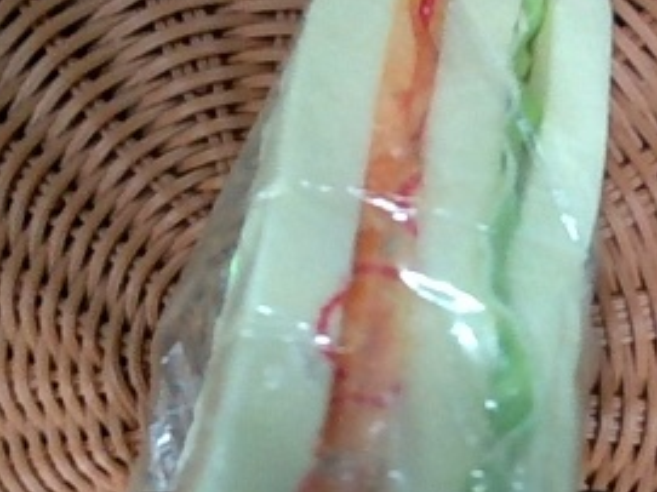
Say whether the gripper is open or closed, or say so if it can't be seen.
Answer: No gripper is visible.
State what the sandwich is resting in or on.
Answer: The sandwich is in a brown woven basket.
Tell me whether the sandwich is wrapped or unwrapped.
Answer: The sandwich is wrapped in clear plastic.
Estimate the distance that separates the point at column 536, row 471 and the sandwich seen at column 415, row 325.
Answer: 0.025 m
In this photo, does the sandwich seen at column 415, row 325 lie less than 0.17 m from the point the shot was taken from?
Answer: yes
